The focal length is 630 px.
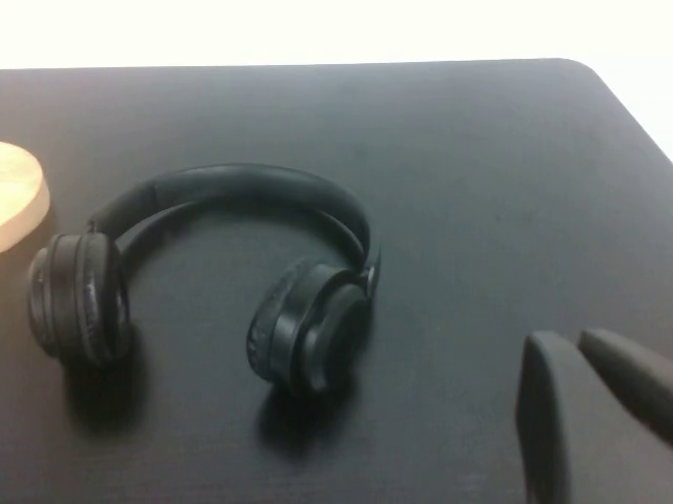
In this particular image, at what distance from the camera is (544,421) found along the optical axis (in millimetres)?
100

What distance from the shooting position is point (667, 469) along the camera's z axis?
7.6cm

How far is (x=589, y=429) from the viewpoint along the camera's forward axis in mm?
84

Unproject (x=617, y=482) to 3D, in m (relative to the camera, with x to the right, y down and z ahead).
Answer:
(0.033, 0.026, 0.073)

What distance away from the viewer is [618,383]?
95 mm

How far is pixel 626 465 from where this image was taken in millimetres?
76

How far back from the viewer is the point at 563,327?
28.9 cm

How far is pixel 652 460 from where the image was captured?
78 mm

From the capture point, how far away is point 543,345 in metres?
0.108
